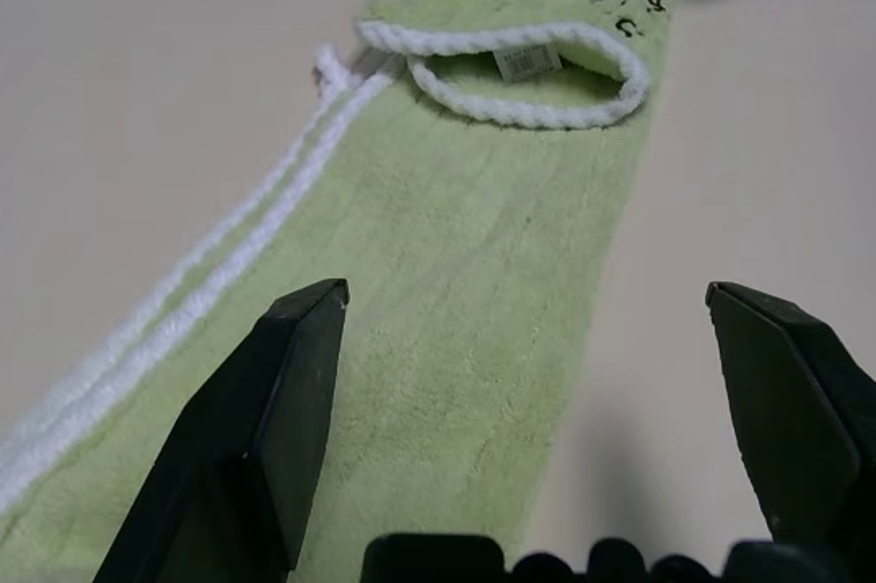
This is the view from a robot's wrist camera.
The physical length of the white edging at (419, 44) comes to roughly 93 millimetres.
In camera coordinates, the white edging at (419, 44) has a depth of 256 millimetres.
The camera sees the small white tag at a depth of 262 millimetres.
